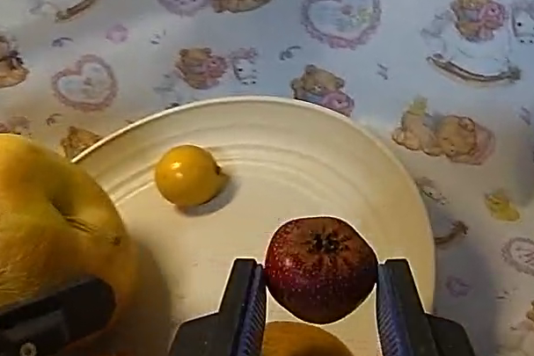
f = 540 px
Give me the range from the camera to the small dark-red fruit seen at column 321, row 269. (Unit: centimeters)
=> 11.8 cm
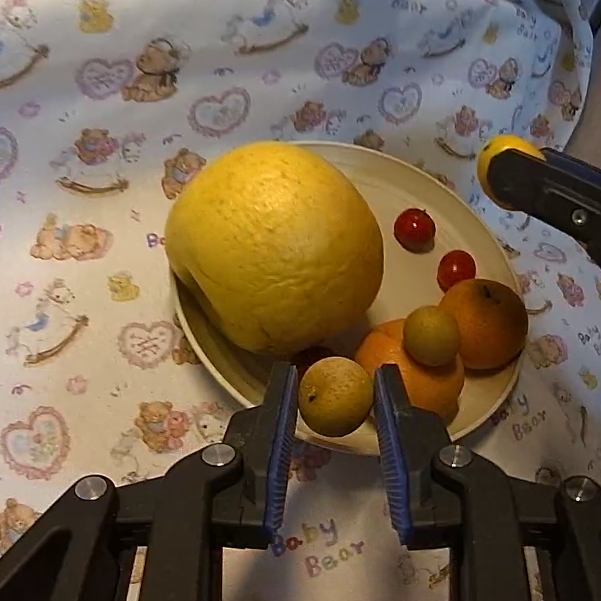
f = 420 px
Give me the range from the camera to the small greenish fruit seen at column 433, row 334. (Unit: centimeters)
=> 15.5 cm
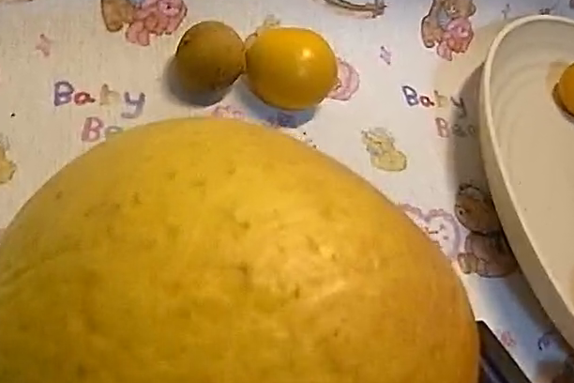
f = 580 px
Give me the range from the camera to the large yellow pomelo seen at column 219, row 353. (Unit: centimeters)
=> 6.1 cm
